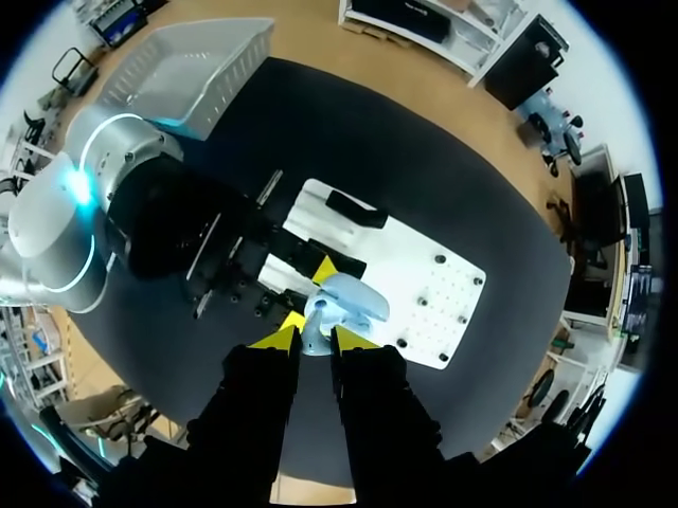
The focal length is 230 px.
Q1. Give the depth of point (155, 316) relative to the camera. Give it in cm. Tell me briefly.
A1. The camera sees point (155, 316) at a depth of 25 cm.

Q2. Guess how far point (220, 75) is from the lens. Give it in cm. Tell me briefly.
A2. Along the camera's viewing axis, point (220, 75) is 20 cm out.

Q3. the depth at point (503, 212)? Give it in cm. Tell me briefly.
A3. From where the picture was taken, point (503, 212) is about 29 cm away.

